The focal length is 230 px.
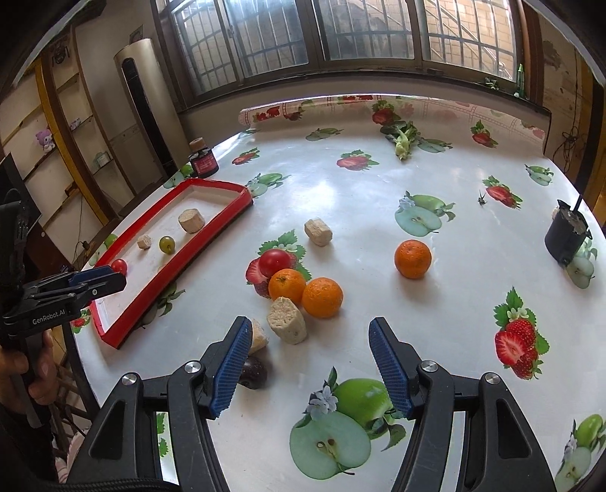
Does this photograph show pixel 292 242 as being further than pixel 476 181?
No

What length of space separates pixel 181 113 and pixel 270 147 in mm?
1922

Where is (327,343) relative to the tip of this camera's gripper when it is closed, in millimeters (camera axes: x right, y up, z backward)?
(15, -32, -56)

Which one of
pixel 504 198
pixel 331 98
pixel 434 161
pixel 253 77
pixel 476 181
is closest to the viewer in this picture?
pixel 504 198

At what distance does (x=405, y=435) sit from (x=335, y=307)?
12.0 centimetres

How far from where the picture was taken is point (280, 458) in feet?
0.413

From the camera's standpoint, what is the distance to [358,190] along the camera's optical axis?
1.053 ft

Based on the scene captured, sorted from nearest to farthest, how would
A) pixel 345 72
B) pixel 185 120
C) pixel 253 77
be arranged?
pixel 345 72 < pixel 253 77 < pixel 185 120

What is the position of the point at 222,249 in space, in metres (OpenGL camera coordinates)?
(-0.113, 0.015, -0.290)

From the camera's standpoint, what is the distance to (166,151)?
5.105ft

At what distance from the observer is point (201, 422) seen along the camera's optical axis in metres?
0.050

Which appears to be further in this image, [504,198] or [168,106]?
[168,106]

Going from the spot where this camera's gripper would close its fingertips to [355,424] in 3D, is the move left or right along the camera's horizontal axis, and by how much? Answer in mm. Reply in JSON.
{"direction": "right", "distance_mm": 33}

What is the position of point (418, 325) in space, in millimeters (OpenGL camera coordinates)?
(94, -56, -179)

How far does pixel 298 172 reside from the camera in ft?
1.275

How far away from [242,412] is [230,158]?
55.0 centimetres

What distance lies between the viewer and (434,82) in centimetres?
79.5

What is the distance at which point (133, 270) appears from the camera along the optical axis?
30.0 centimetres

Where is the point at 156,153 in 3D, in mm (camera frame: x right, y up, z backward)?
(-1315, 928, -1535)

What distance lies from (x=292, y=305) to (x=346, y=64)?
148.3 centimetres

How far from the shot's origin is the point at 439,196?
0.934ft

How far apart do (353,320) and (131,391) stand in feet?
0.570

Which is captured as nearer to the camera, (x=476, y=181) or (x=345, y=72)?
(x=476, y=181)

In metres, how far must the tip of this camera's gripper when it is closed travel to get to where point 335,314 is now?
0.077

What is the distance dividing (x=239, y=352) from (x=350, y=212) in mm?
237

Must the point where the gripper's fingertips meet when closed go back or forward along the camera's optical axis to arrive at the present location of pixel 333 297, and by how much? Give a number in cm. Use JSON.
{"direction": "forward", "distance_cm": 5.7}

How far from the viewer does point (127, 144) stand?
57.34 inches
